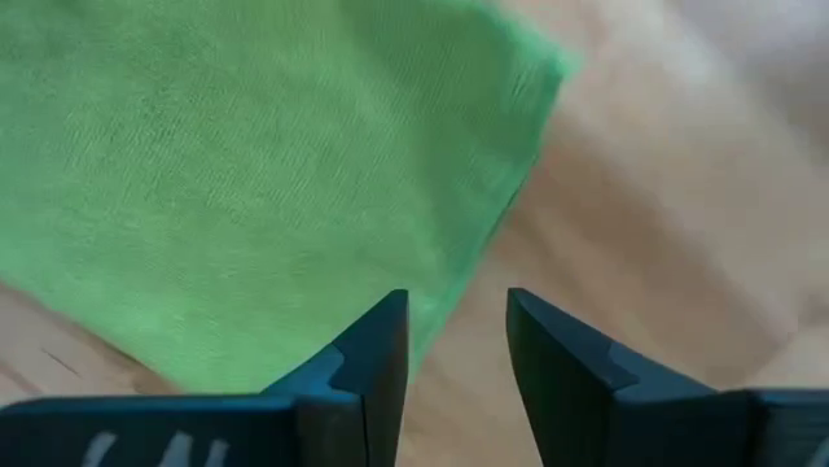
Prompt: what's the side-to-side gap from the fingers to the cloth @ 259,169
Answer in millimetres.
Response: Left: 81 mm.

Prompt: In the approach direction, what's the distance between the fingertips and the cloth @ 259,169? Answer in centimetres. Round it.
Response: 9 cm.

